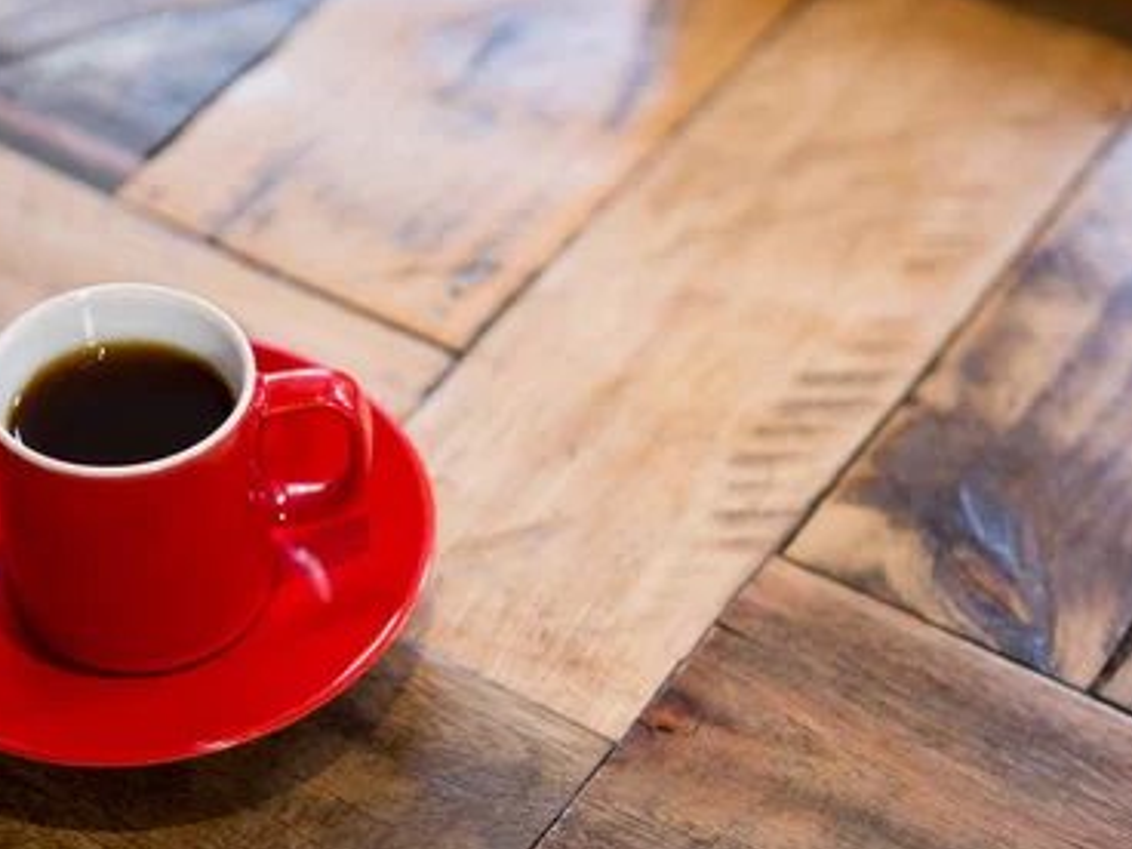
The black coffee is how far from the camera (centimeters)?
70.0
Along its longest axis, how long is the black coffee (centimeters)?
4.8
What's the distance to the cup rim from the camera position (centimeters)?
67.6
